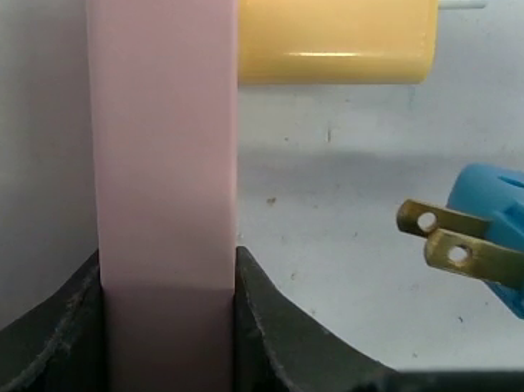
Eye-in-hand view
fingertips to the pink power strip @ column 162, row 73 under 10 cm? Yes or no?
Yes

